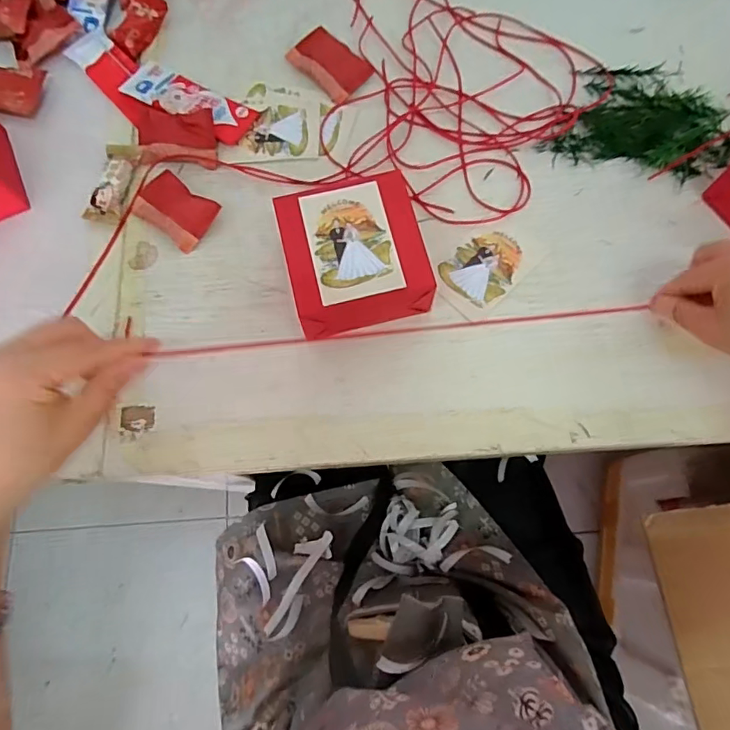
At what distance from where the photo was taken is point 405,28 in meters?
0.487

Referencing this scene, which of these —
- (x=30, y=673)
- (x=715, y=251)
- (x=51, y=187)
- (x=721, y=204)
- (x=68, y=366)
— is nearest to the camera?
(x=68, y=366)

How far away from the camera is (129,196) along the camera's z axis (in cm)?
43.6

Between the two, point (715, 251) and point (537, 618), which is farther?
point (537, 618)

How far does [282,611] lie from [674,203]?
528 mm

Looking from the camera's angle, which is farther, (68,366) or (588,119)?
(588,119)

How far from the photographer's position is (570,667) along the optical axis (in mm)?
437

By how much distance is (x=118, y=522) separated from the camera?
1051 millimetres

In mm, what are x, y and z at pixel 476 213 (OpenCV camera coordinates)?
(94, -128, 426)

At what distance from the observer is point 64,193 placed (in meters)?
0.448

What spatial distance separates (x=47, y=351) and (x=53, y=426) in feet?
0.132

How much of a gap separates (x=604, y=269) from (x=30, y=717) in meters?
1.264

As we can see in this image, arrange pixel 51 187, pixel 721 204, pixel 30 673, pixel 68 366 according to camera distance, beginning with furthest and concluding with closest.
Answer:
pixel 30 673
pixel 51 187
pixel 721 204
pixel 68 366

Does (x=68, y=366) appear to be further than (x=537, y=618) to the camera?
No

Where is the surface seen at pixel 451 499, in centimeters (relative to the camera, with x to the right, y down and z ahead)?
(9.5, 15.0, 55.8)

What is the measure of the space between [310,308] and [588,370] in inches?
8.47

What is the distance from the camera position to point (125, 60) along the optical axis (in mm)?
477

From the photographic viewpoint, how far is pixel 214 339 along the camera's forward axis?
399 millimetres

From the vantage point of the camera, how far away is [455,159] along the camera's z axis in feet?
1.453

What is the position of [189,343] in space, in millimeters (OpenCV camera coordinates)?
(-138, -17, 396)

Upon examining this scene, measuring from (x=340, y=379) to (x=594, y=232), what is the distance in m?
0.246

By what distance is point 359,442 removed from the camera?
37.4cm

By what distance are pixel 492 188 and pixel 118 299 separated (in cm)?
32.9
